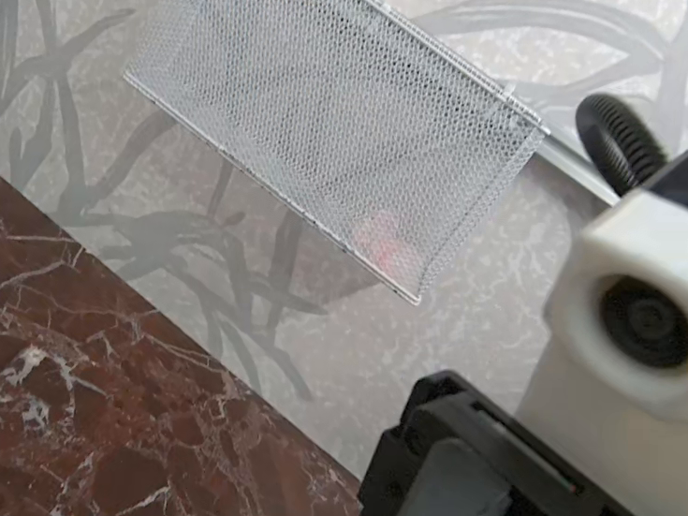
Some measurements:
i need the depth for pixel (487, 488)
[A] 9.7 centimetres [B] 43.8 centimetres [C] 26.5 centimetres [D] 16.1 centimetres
D
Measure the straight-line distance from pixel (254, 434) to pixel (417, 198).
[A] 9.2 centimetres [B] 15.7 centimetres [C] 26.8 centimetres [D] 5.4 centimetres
C
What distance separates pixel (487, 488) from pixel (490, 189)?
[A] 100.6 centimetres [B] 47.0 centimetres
B
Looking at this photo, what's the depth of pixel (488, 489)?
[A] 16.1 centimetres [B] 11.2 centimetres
A
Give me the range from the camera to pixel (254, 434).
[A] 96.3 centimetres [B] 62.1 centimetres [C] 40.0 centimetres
B
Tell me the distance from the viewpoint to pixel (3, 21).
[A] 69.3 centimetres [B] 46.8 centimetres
A
